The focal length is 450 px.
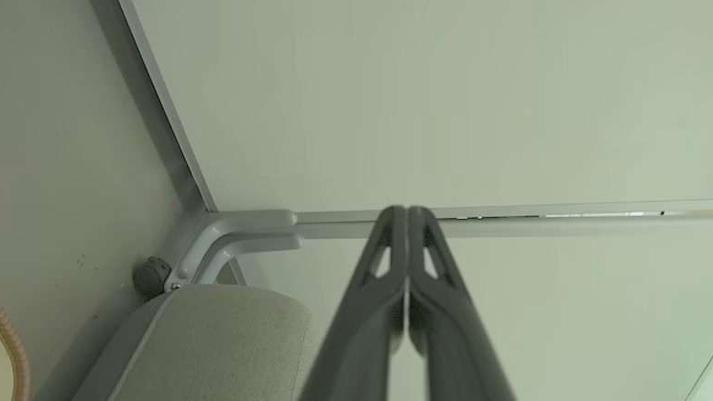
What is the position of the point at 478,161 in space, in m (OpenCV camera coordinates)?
(0.221, -0.070, 0.793)

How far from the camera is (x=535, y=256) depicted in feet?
3.014

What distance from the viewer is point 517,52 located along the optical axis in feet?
2.174

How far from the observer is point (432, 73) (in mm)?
702

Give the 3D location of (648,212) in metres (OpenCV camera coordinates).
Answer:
(0.559, 0.024, 0.814)

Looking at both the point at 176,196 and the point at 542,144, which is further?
the point at 176,196

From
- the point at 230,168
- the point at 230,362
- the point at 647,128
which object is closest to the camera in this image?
the point at 230,362

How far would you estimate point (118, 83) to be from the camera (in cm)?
77.7

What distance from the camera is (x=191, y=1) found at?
2.224 feet

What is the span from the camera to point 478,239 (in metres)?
0.906

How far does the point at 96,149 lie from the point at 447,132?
565 millimetres

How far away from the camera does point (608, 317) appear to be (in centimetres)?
100.9

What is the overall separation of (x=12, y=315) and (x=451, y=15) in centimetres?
70.3

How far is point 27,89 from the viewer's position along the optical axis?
0.605 metres

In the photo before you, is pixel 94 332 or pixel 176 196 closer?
pixel 94 332

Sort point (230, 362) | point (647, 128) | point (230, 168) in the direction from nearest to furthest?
point (230, 362) → point (647, 128) → point (230, 168)

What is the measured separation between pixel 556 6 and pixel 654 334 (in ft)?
2.804

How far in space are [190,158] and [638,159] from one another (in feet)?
2.658

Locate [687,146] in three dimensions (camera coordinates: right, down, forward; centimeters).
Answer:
(56.5, -9.3, 71.5)

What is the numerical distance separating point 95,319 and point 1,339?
324mm

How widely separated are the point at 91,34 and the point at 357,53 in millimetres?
418

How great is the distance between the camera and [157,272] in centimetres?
80.9

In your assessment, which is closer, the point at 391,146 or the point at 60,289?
the point at 60,289
